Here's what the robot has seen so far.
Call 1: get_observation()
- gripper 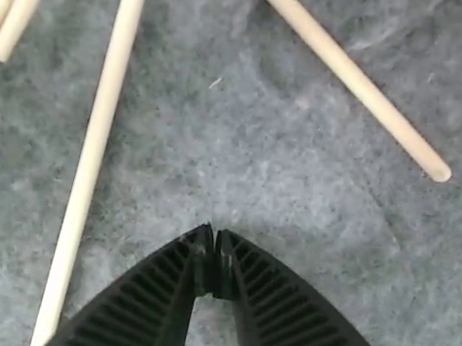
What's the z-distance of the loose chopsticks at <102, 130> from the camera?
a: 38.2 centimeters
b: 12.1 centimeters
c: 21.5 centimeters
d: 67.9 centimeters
b
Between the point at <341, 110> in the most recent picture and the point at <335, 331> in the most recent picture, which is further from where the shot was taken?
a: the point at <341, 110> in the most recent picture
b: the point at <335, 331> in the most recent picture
a
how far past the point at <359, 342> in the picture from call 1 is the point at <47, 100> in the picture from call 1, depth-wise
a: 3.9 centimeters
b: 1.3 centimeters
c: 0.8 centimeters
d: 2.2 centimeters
a
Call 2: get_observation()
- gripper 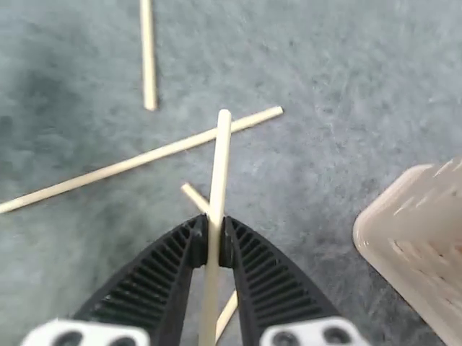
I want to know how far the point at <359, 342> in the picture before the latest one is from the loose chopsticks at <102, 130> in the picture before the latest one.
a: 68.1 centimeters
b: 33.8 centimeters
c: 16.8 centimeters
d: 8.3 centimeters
d
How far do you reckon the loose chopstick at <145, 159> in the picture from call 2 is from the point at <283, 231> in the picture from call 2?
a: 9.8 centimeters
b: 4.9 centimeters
a
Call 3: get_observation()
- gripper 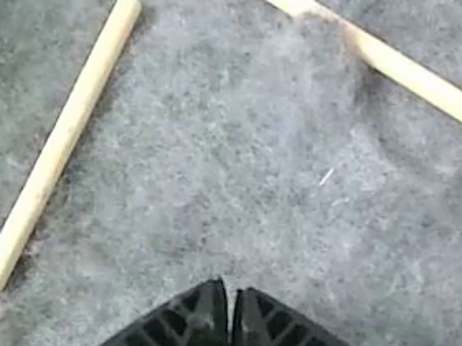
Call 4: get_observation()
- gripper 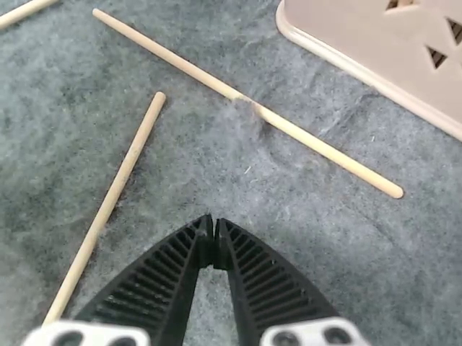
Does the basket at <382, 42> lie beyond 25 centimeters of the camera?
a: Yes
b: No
b
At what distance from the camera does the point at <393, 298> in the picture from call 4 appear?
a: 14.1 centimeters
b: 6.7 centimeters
a
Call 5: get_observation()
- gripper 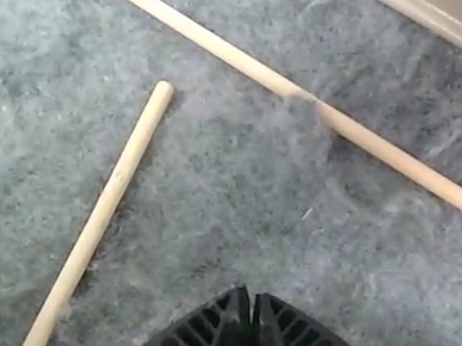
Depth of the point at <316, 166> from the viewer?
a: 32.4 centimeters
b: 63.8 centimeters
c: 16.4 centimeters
c
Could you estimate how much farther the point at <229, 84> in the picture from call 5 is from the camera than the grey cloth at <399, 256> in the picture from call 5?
2.8 centimeters
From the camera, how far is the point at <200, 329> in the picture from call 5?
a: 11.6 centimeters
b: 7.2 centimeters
a
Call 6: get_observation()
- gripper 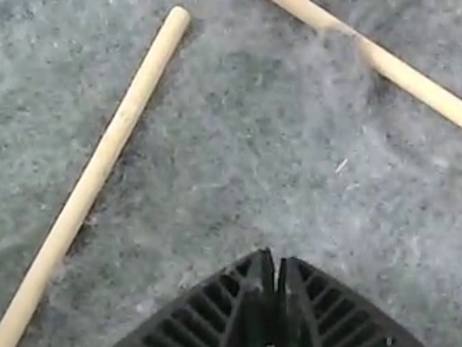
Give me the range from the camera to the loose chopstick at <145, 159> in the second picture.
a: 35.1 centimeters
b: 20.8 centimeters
b
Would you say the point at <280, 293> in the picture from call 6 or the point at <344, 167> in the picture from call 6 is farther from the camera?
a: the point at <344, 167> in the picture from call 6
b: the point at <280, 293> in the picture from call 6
a
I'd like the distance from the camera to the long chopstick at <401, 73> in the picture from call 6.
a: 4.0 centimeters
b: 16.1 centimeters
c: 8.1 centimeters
b
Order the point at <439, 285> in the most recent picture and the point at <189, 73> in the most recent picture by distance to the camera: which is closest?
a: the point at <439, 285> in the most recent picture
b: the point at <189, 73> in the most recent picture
a
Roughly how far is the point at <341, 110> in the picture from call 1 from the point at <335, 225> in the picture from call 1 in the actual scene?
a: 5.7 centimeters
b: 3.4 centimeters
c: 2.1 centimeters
b
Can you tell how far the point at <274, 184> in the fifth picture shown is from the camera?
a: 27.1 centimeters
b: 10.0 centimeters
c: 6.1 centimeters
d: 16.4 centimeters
d
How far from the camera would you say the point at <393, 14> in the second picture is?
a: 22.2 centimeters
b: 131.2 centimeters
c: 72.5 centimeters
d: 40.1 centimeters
a
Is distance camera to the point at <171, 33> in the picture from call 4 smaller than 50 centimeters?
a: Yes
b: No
a
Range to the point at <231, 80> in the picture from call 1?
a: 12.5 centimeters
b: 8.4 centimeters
a
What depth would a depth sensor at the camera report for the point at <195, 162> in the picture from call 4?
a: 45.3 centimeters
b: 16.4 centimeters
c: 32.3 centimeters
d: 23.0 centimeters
b
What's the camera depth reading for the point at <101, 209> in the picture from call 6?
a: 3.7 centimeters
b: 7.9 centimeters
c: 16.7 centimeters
c
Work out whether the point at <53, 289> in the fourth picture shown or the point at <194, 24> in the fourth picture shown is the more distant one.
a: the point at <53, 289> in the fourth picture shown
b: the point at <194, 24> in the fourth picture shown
b
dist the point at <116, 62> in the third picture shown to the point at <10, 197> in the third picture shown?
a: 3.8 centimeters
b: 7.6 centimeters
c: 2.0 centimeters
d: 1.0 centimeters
a
